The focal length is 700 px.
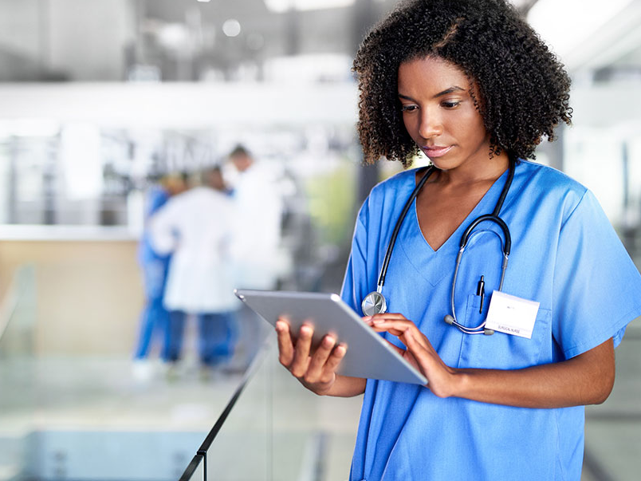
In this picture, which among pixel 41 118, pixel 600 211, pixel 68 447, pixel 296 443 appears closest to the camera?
pixel 600 211

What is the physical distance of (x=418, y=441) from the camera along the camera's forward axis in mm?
978

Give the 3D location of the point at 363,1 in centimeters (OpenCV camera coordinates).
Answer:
(33, -182, 530)

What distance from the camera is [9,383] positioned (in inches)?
149

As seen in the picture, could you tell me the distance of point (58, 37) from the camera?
17.9 ft

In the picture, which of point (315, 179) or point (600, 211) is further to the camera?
point (315, 179)

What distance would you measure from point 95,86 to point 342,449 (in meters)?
3.13

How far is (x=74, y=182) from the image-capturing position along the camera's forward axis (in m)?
5.51

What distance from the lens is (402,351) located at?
3.09 feet

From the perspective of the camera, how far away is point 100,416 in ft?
14.0

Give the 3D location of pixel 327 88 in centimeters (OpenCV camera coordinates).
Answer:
(5, -108, 497)

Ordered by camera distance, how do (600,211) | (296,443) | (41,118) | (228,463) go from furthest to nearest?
(41,118) > (296,443) > (228,463) > (600,211)

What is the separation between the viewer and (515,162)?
1.04 meters

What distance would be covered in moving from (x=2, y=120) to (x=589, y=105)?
4082 millimetres

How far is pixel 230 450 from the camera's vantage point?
1471mm

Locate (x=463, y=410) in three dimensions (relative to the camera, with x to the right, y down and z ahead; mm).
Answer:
(198, 235, 961)

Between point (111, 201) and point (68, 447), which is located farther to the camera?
point (111, 201)

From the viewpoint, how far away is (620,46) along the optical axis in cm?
286

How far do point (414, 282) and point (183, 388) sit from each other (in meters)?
3.93

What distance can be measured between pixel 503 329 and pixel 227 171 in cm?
455

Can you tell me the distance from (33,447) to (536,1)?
11.4 ft

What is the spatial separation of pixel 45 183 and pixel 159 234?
4.35 feet

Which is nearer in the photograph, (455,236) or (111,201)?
(455,236)
